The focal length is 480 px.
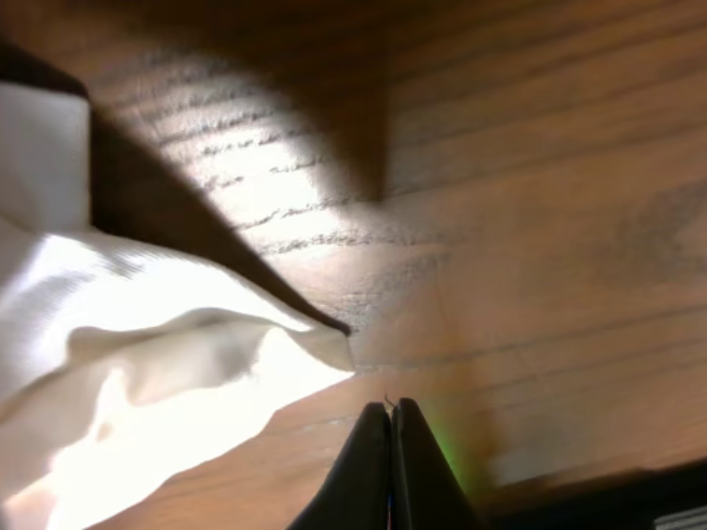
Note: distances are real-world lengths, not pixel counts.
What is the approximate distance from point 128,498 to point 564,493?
209 millimetres

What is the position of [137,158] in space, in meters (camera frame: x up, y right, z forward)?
(0.021, -0.042, 0.096)

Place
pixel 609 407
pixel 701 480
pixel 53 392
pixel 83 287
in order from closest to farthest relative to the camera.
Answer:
pixel 83 287 < pixel 53 392 < pixel 609 407 < pixel 701 480

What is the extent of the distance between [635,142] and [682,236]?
0.040 metres

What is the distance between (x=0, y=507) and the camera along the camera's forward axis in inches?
5.97

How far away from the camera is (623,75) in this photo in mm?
92

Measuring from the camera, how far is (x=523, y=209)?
113 millimetres

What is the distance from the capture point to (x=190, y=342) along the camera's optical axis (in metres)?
0.126

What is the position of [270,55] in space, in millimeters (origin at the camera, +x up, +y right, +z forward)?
(37, -14, 85)

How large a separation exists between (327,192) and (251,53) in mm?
32

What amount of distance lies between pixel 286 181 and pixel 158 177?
0.083ft

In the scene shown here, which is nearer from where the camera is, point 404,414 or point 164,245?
point 404,414

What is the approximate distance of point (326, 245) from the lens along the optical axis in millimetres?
115

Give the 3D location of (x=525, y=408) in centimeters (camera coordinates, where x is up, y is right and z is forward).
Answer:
(-5.5, 6.6, 17.9)

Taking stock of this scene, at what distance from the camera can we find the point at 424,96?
0.092 m

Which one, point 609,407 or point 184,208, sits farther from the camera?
point 609,407

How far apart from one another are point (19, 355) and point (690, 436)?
26.6cm

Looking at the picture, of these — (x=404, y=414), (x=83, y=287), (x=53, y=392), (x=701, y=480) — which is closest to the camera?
(x=404, y=414)

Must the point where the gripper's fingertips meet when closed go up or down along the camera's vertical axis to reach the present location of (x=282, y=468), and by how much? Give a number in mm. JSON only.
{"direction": "down", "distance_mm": 45}

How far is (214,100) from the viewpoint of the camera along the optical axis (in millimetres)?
89

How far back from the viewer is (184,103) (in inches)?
3.51

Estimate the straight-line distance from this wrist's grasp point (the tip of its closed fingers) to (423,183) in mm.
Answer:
54

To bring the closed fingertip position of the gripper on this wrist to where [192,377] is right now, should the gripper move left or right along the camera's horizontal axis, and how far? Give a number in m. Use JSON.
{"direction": "left", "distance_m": 0.050}

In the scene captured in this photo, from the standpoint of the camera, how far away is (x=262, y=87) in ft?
0.290

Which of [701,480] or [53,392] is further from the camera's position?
[701,480]

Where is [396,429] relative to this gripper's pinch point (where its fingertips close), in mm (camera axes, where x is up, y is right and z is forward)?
(7, 0, -15)

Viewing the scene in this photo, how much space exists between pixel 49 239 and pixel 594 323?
0.147 meters
